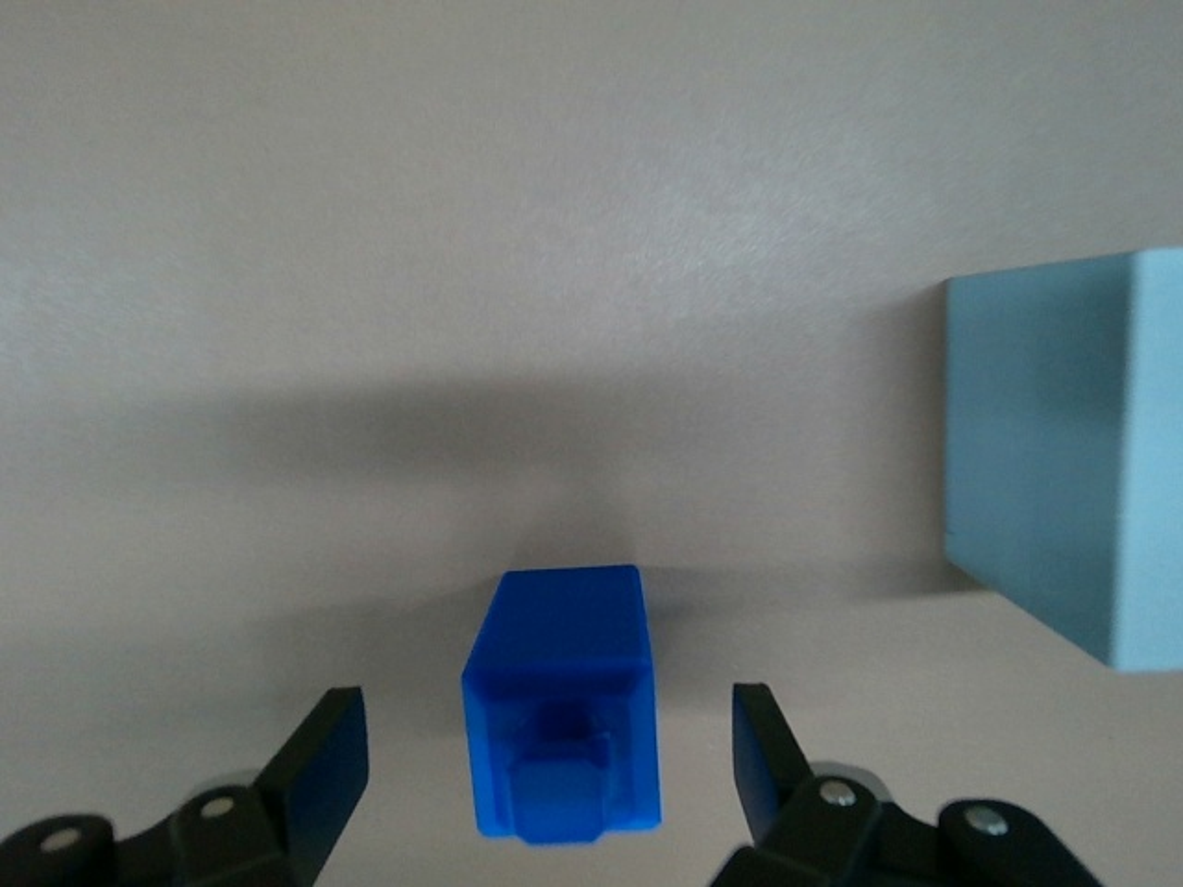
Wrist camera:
Can I get the width of the small bright blue plastic block at x=564, y=703?
4.4 cm
From this vantage point, how far off is the small bright blue plastic block at x=564, y=703?
16.3 cm
